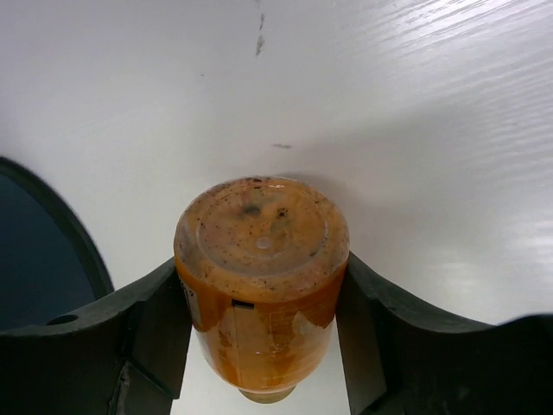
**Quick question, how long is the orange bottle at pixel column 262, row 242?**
Around 8.6 cm, longest side.

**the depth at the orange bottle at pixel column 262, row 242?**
Its depth is about 12.3 cm.

